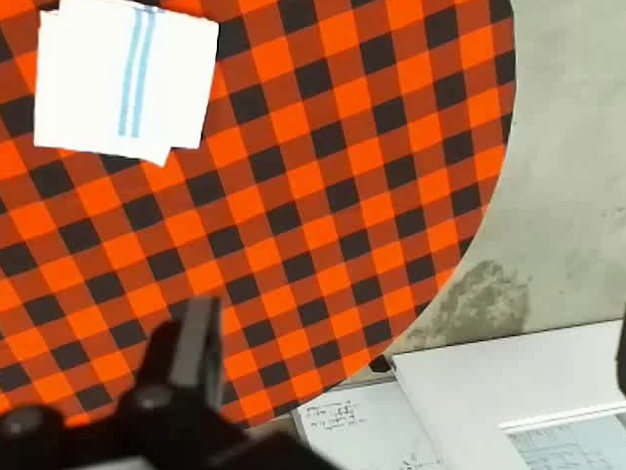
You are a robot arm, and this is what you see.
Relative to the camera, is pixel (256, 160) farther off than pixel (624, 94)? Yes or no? no
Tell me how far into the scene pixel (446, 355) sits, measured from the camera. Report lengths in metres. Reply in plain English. Seen from the camera, pixel (446, 355) lies at a depth of 2.11 m.
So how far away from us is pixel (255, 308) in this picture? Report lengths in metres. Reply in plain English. Along the camera's viewing axis, pixel (255, 308) is 0.98 m out.
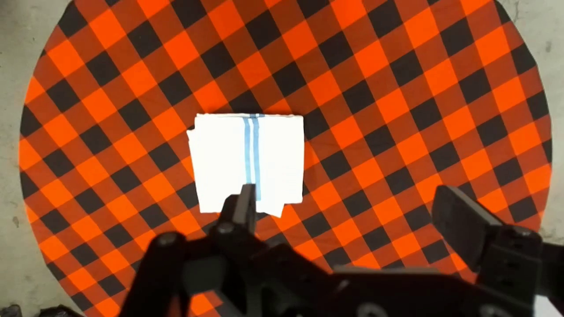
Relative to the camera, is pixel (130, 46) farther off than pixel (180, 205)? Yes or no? no
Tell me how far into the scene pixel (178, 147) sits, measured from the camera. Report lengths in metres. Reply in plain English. Seen from the camera, pixel (178, 147) lies at a depth of 0.53 m.
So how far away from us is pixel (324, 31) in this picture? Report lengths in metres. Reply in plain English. Along the camera's viewing axis, pixel (324, 31) is 0.47 m out.
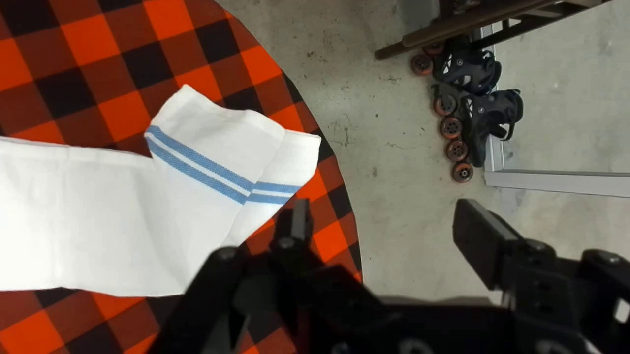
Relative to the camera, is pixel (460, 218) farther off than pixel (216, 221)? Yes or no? no
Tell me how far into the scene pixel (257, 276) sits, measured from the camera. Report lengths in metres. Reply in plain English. Seen from the camera, pixel (257, 276) lies at a depth of 0.11 m.
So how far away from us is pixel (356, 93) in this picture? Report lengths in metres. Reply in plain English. Along the camera's viewing axis, pixel (356, 93) is 1.30 m out.
